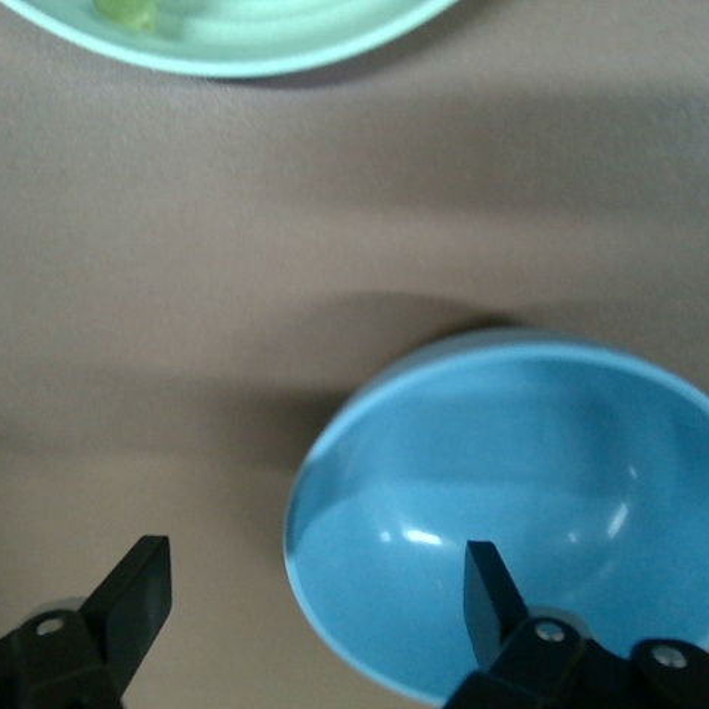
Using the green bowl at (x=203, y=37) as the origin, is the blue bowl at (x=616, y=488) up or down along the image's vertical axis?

down

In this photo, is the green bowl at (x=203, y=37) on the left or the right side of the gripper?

left

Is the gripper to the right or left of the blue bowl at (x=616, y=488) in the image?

left

